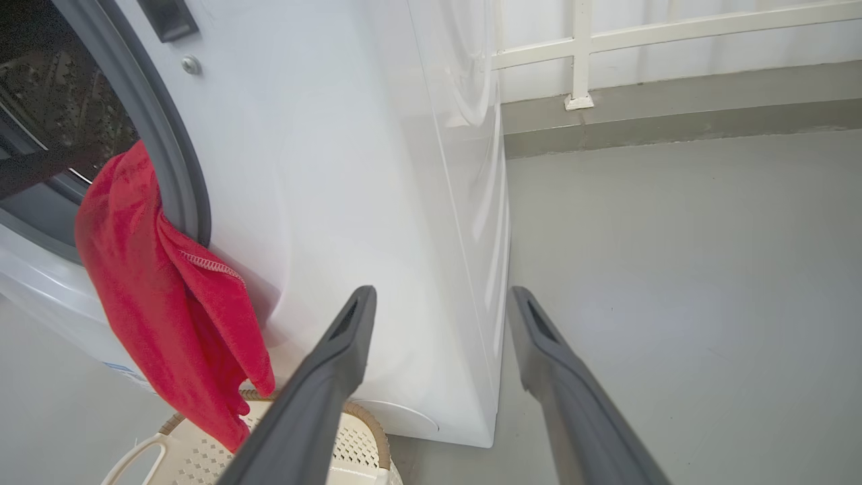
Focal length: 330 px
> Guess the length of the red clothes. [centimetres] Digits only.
21.6
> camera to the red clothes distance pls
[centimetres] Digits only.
24.5
